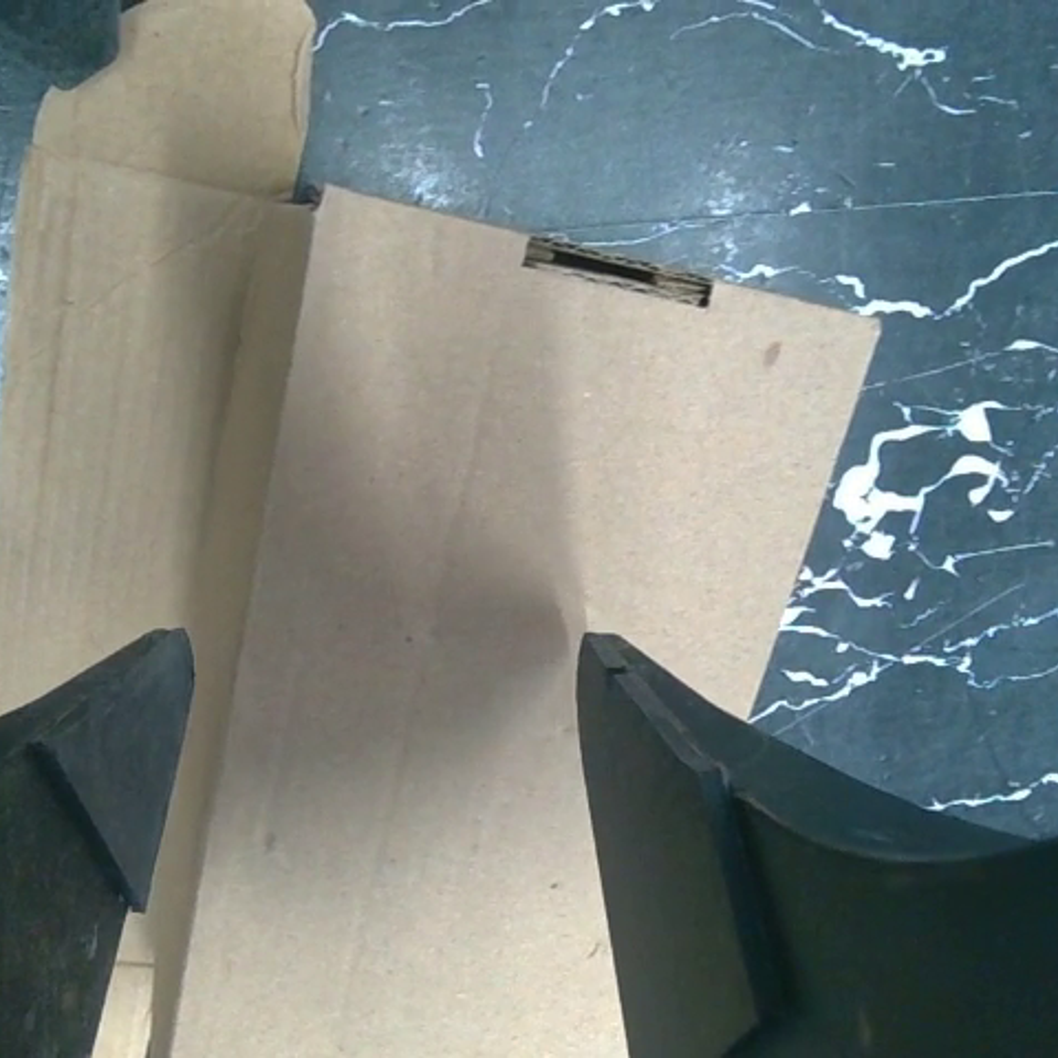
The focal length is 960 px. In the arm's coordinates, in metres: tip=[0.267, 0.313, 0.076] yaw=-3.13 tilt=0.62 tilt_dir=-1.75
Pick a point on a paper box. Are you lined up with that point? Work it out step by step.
Paper box: pixel (402, 441)
Spot straight below the gripper: (374, 642)
Gap right in the image ≈ 0.005 m
Gap up in the image ≈ 0.033 m
Image right, in the arm's axes = (cos(yaw), sin(yaw)) = (cos(-3.13), sin(-3.13)) = (-1.000, -0.012)
Image up, in the arm's axes = (-sin(yaw), cos(yaw)) = (0.012, -1.000)
Move = gap right × image right + gap up × image up = 0.005 × (-1.000, -0.012) + 0.033 × (0.012, -1.000) = (-0.005, -0.033) m
Target = tip + move = (0.267, 0.313) + (-0.005, -0.033) = (0.262, 0.280) m
Length of the move = √((-0.005)² + (-0.033)²) = 0.033 m
Lined up (within 0.02 m)? 0.033 ≥ 0.02, so no
